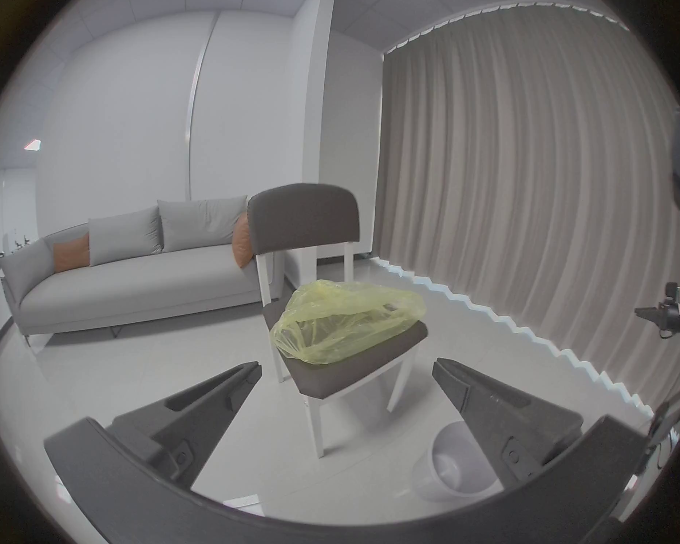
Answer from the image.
Would you say point column 330, row 228 lies more than 30 centimetres from where the camera is?
=> yes
depth from camera for point column 447, row 268
In cm, please. Answer in a sentence.
=> The photo places point column 447, row 268 at a depth of 164 centimetres.
Please report the distance between the lens and point column 333, row 229. In cm, please. Answer in a sentence.
=> In this image, the depth of point column 333, row 229 is roughly 63 centimetres.
